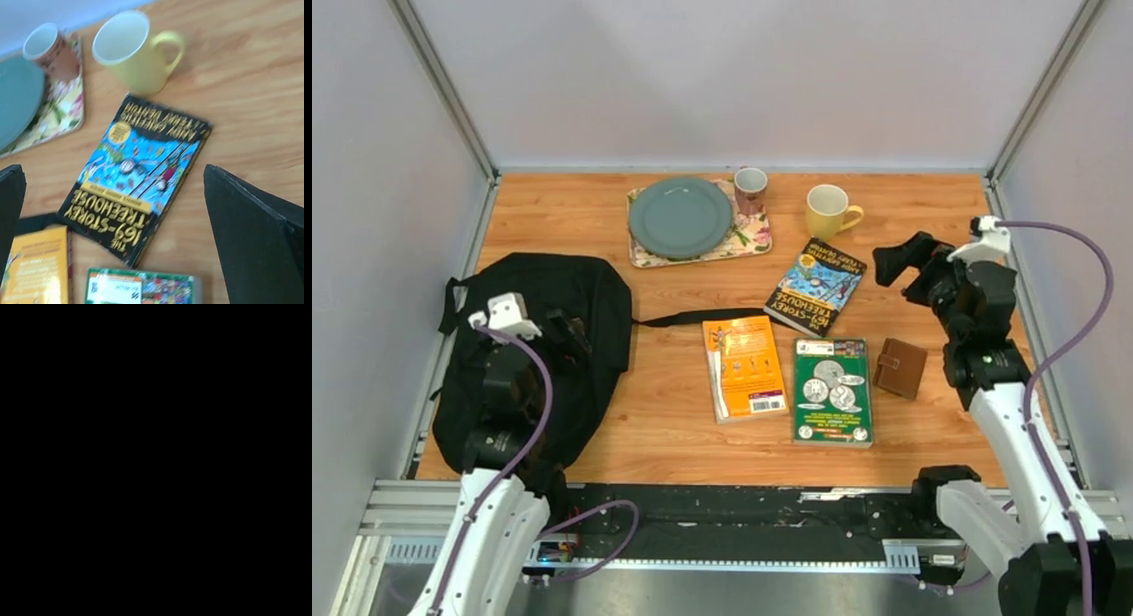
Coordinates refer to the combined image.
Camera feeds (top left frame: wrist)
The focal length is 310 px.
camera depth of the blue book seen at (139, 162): 39 cm
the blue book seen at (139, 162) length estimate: 20 cm
